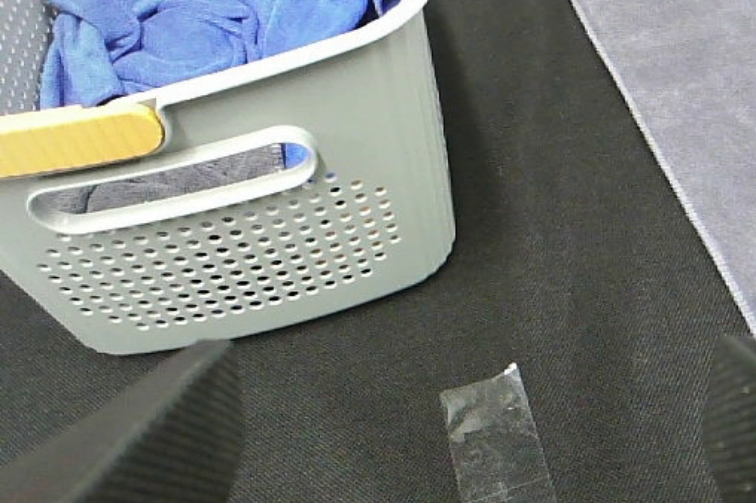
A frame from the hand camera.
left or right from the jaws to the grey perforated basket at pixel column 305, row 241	left
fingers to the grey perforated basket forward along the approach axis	237 mm
